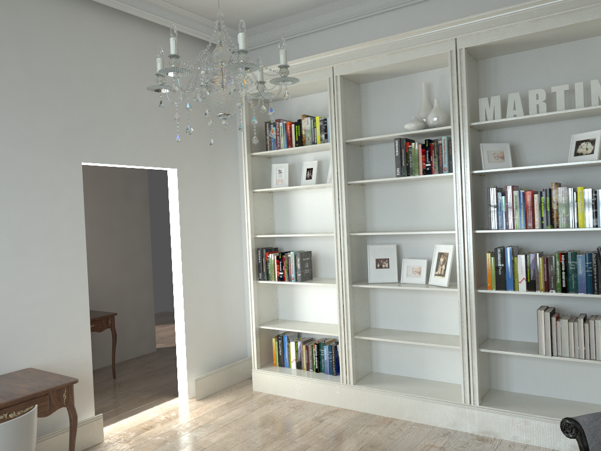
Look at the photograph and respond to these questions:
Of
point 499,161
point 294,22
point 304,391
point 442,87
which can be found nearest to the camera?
point 499,161

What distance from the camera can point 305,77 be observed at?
423 cm

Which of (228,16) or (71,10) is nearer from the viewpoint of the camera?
(71,10)

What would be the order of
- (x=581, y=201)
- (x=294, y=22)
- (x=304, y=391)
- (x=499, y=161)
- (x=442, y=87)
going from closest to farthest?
(x=581, y=201)
(x=499, y=161)
(x=442, y=87)
(x=304, y=391)
(x=294, y=22)

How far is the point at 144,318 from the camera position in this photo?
242 inches

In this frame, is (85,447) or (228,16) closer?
(85,447)

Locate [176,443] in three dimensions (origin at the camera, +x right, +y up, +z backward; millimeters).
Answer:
(-867, -1519, -3636)

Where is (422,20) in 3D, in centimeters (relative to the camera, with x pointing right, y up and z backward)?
(95, 159, -406)

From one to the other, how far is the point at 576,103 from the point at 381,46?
4.52 feet

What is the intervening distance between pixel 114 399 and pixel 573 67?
4482 mm

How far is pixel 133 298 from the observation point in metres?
6.03

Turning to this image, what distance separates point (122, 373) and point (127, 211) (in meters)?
1.80

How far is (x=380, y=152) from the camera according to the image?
4303 millimetres

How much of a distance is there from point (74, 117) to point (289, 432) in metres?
2.72

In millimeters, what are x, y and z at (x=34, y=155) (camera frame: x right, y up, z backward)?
(-1770, 466, -3462)

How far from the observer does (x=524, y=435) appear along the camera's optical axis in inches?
133

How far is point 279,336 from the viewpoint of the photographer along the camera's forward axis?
15.4ft

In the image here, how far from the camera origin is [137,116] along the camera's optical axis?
4.16 meters

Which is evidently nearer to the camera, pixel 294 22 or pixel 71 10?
pixel 71 10

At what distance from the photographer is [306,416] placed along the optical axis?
401 cm

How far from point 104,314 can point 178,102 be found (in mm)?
3586

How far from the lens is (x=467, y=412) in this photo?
141 inches

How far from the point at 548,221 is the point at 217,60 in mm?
2371
